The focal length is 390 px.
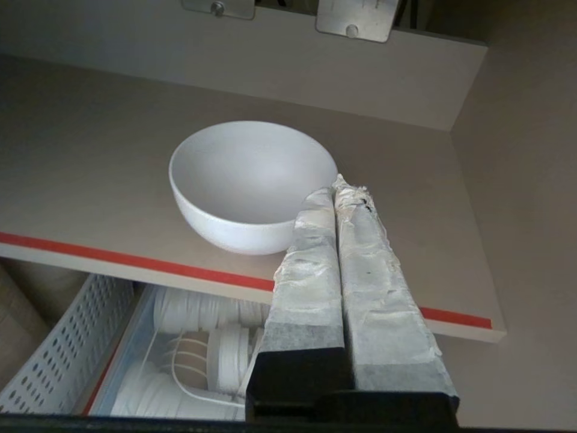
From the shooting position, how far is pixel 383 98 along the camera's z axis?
442 mm

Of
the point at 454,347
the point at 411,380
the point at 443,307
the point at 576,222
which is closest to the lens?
the point at 411,380

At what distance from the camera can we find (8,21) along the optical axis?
1.485 feet

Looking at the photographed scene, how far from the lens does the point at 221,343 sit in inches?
18.50

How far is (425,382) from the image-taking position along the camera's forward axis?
0.227 ft

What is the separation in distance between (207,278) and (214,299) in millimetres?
249

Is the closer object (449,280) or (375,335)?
(375,335)

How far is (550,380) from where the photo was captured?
0.21 m

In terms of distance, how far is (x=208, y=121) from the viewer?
0.42 metres

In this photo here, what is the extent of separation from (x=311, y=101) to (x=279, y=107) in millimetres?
40

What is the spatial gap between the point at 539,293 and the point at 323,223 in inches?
7.64

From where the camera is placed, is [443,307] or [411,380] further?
[443,307]

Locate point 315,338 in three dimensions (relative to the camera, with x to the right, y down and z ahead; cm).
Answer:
(0.6, 2.5, 7.9)

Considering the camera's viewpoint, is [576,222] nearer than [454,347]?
Yes

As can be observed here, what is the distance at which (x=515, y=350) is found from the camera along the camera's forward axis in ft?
0.81

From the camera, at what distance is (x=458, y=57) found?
396 mm

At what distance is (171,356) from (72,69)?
14.43 inches

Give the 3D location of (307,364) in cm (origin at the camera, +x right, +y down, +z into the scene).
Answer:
(0.4, 2.8, 7.4)

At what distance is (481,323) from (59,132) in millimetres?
409

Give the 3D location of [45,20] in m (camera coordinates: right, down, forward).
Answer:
(-0.274, -0.222, 0.443)

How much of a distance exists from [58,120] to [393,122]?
363mm

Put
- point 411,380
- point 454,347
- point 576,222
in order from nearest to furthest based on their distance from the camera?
1. point 411,380
2. point 576,222
3. point 454,347

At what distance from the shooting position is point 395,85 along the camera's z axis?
0.43 metres
